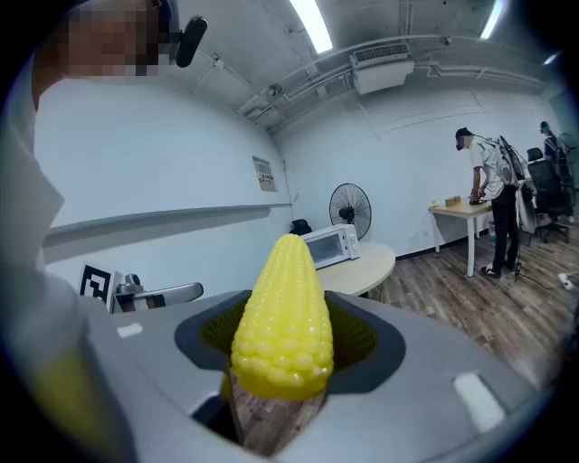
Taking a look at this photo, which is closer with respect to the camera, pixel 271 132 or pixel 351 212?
pixel 351 212

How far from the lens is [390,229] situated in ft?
6.47

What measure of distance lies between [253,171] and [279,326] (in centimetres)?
192.7

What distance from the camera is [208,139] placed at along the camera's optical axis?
1.17 m

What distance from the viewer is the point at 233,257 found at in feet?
4.42

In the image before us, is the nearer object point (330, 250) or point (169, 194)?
point (169, 194)

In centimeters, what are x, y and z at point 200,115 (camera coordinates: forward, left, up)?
(108.5, 99.2, 123.5)

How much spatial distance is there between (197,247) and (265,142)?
2.09 m

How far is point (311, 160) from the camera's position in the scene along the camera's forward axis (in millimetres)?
2329

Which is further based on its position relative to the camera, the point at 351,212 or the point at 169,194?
the point at 351,212

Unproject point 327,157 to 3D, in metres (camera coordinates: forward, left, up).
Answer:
(2.205, -0.637, 1.222)

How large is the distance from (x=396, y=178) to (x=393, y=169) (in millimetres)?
151

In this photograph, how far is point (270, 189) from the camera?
2076 mm

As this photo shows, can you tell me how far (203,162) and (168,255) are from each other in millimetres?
876

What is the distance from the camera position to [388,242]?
201.9cm

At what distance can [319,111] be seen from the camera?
204.2 centimetres

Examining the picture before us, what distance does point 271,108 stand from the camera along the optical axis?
1.84 m

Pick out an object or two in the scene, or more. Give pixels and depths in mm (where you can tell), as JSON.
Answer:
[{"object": "fan", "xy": [351, 209], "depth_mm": 1740}, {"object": "corn", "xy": [281, 316]}]
